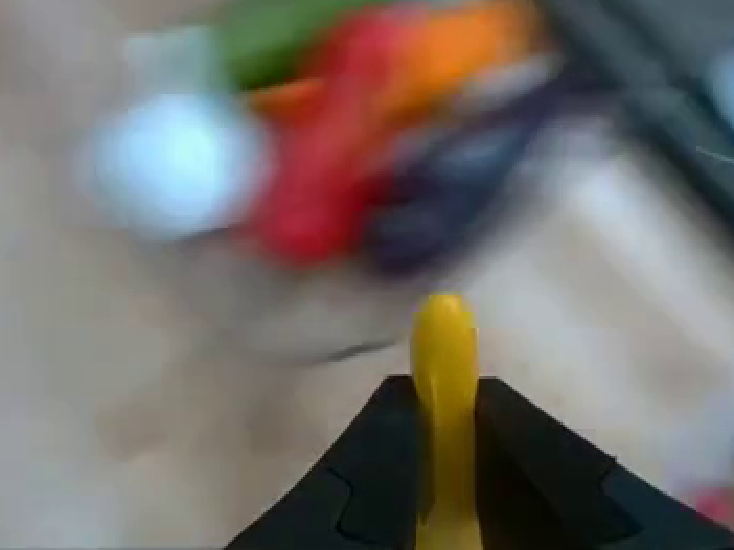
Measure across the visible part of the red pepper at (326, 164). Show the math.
Real span ≈ 11.1 cm
Edges: (291, 263), (382, 9)
Span in pixels = √((382 - 291)² + (263 - 9)²) = 270 px
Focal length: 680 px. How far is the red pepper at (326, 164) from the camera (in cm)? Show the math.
Depth = focal length × real span / span in pixels = 680 × 11.1 / 270 = 28.0 cm
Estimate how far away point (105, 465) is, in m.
0.248
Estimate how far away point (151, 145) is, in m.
0.241
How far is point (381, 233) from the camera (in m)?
0.270
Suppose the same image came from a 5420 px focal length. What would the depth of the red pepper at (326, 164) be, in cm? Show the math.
Depth = focal length × real span / span in pixels = 5420 × 11.1 / 270 = 222.8 cm
